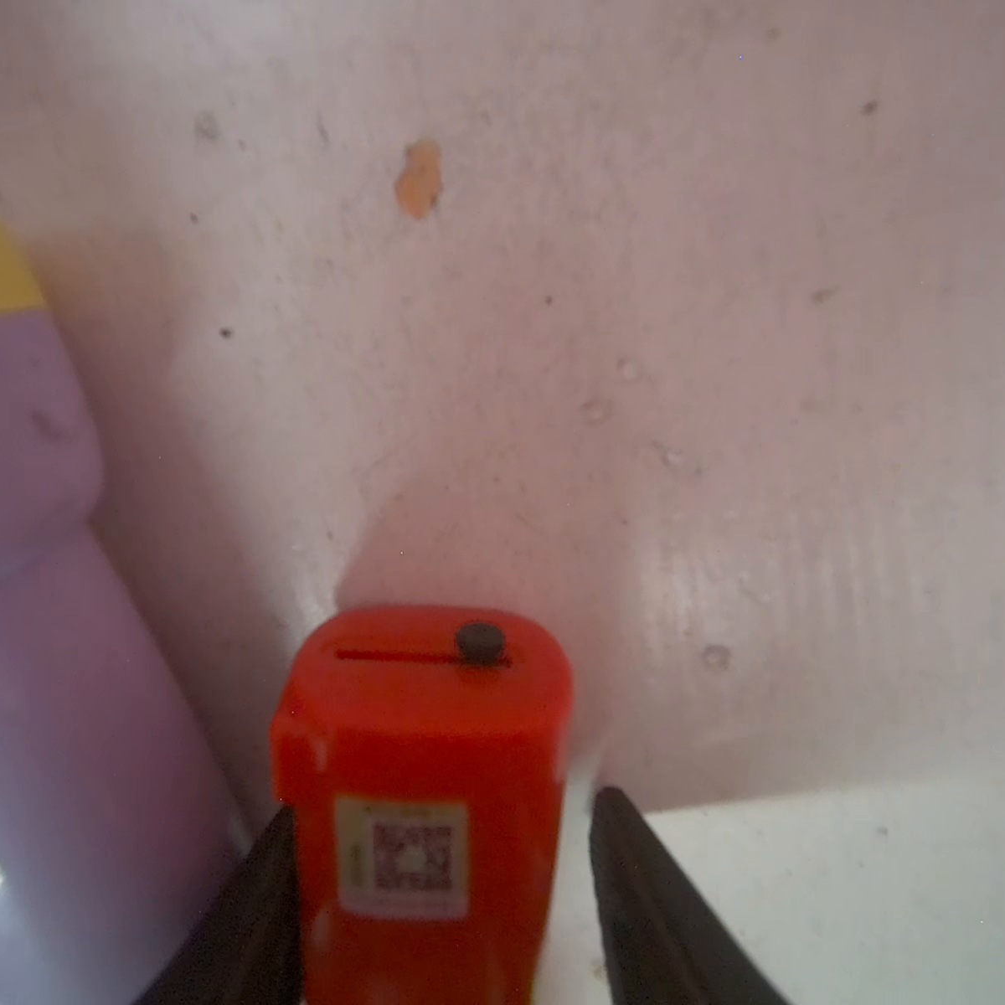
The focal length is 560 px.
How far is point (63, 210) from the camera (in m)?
0.07
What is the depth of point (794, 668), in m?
0.09
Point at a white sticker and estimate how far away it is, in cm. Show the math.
Position in the image: (399, 842)
Opposite edges: (337, 856), (467, 859)
Span in the image = √((467 − 337)² + (859 − 856)²) = 130 px
Actual span ≈ 1.6 cm
Depth = focal length × actual span / span in the image = 560 × 1.6 / 130 = 6.9 cm
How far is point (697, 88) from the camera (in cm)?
6.2
